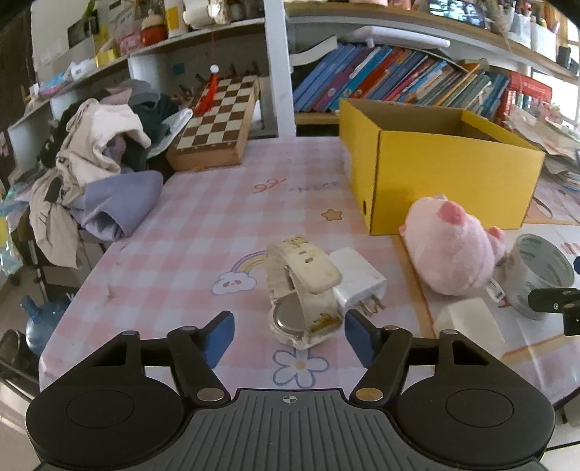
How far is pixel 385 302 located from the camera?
21.8 cm

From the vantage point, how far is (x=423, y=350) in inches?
3.21

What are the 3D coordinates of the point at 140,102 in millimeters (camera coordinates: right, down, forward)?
(-322, -316, 451)

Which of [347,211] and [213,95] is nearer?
[347,211]

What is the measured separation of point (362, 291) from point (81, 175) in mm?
458

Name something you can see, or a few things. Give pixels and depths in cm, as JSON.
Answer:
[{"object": "white block", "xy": [467, 322], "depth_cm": 15.9}, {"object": "pink plush toy", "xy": [449, 249], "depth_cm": 17.6}, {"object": "open yellow cardboard box", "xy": [446, 180], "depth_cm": 24.0}, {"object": "white charger plug", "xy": [358, 283], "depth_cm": 20.5}, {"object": "cream wristwatch", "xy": [302, 289], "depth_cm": 14.2}, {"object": "chessboard", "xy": [213, 123], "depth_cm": 47.8}]

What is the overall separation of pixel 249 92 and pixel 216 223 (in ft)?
1.188

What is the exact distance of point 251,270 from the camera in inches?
10.25

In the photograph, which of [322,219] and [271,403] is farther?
[322,219]

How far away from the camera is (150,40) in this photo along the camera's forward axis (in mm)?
475

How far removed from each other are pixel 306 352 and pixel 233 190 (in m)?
0.284

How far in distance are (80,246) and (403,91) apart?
0.832m

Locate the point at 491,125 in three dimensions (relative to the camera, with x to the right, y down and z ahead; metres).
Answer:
(0.309, -0.192, 0.300)

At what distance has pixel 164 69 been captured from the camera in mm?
670

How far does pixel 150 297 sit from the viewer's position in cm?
24.1

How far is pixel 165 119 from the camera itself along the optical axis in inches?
20.30

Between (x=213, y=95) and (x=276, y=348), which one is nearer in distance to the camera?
(x=276, y=348)

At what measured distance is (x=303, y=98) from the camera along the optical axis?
0.607 metres
